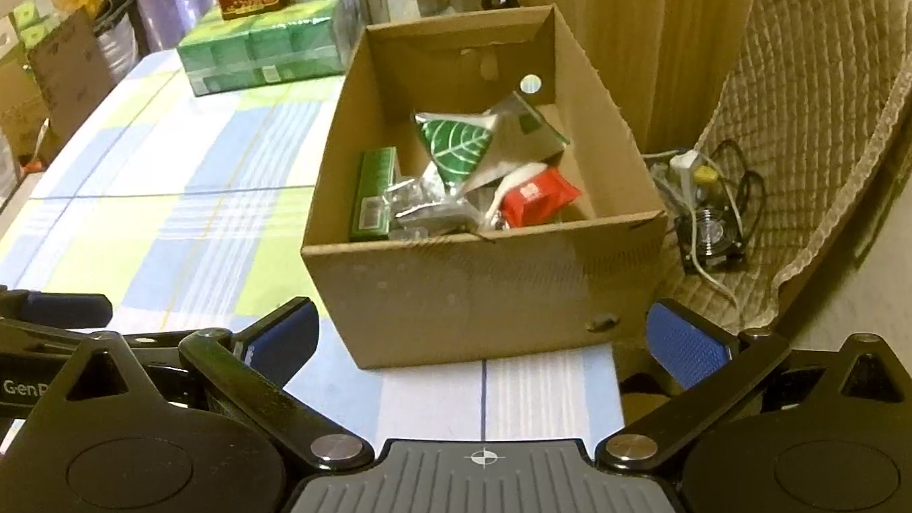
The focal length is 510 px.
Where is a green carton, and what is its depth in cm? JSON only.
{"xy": [292, 42], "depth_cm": 67.0}
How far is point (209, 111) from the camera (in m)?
0.677
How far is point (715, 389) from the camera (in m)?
0.068
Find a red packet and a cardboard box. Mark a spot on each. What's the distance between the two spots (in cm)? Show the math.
Red packet: at (535, 200), depth ≈ 40.8 cm
Cardboard box: at (576, 282), depth ≈ 30.4 cm
Difference in the image plane ≈ 5.0 cm
Depth difference = 40.8 − 30.4 = 10.4 cm
Distance = √(difference in the image plane² + depth difference²) = √(5.0² + 10.4²) = 11.5 cm
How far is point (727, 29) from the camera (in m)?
0.901
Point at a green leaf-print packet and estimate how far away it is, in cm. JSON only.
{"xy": [456, 139], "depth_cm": 42.5}
